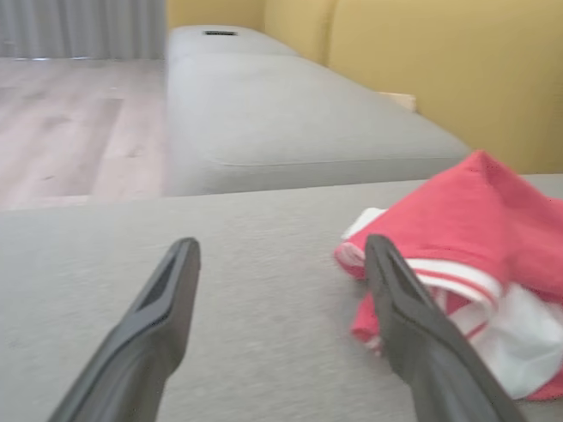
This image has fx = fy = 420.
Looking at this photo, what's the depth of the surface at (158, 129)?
1.904m.
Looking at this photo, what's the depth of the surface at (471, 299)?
0.203m.
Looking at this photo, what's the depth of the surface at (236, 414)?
0.226m.
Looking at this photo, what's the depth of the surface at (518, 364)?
0.240m.
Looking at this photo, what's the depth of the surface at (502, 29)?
0.800m.
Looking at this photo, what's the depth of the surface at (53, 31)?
3.344m.
